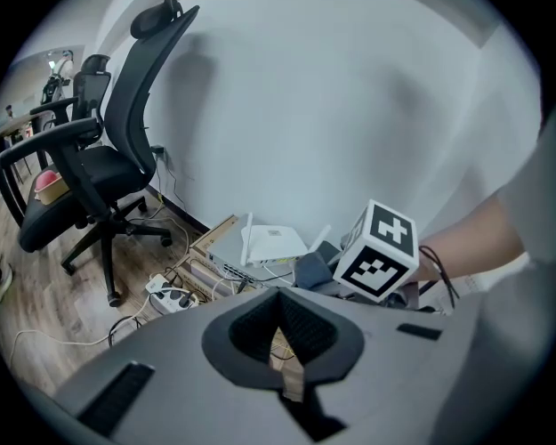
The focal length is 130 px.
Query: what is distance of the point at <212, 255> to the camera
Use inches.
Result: About 12.1 inches.
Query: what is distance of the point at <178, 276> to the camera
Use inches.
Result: About 15.9 inches.
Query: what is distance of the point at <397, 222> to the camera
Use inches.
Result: About 4.5 inches.
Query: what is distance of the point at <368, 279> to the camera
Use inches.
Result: About 4.5 inches.
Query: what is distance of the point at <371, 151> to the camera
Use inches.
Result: About 12.1 inches.
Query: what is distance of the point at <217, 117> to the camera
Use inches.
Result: About 15.4 inches.
